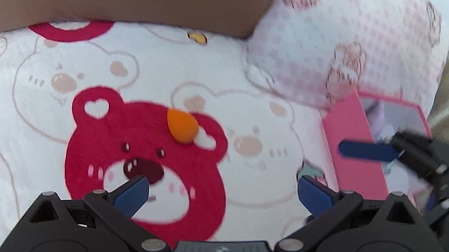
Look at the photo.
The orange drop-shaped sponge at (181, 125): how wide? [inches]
~1.7 in

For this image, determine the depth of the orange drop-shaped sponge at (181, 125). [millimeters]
~309 mm

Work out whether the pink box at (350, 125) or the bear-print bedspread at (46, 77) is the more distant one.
the pink box

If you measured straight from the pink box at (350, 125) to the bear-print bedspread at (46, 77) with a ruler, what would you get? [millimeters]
~516 mm

